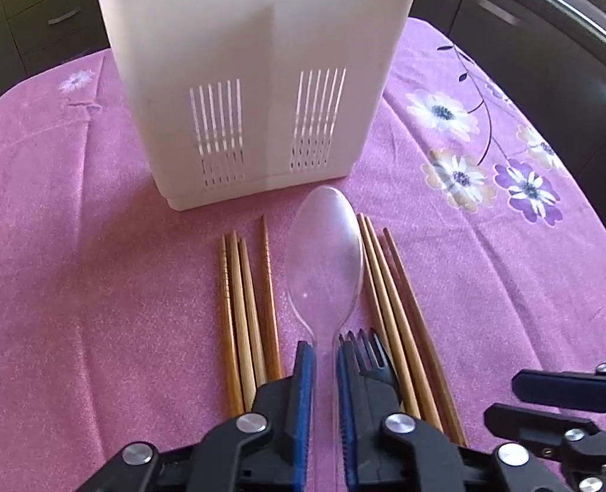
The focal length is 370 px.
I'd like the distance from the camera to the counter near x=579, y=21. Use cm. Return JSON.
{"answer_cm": 41.3}
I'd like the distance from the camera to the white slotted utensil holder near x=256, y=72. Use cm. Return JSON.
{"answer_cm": 15.4}
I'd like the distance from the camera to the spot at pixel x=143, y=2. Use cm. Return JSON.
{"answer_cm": 10.5}
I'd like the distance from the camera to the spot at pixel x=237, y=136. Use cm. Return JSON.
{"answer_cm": 18.7}
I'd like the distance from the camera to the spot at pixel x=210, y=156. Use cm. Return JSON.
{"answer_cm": 19.4}
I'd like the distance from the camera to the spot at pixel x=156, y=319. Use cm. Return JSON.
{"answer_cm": 19.3}
